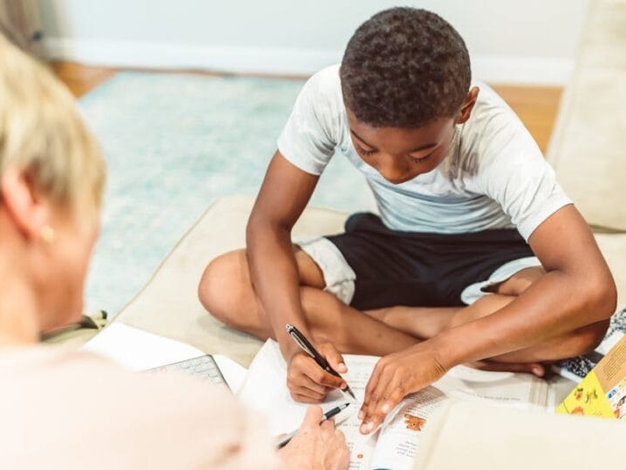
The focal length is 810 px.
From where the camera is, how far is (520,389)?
1227 mm

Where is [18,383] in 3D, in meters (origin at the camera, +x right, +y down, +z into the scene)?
(-0.18, 0.09, 0.50)

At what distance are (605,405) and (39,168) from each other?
80cm

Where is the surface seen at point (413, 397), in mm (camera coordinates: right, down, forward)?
(140, 228, 1136)

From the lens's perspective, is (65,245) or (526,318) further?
(526,318)

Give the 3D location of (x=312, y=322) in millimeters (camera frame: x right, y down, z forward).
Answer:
(-1, 147, 1357)

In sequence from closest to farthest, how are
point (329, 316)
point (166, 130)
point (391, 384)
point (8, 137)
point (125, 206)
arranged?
point (8, 137)
point (391, 384)
point (329, 316)
point (125, 206)
point (166, 130)

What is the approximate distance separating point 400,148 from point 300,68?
2251 millimetres

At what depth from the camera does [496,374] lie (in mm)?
1266

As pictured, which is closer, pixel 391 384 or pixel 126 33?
pixel 391 384

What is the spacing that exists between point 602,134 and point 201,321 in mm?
1014

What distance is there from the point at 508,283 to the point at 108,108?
2091 mm

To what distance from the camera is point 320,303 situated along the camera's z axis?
136 cm

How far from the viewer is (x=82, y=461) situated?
1.61ft

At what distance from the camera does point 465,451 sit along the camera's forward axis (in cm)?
64

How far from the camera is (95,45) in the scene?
347 cm

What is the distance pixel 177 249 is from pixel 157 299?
173mm

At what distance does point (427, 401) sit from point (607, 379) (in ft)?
0.79

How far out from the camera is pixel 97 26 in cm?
345

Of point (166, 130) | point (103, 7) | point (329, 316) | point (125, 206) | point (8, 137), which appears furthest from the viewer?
point (103, 7)

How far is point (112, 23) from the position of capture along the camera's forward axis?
11.2 ft

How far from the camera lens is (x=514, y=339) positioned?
117 centimetres

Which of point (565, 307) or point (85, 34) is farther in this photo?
point (85, 34)
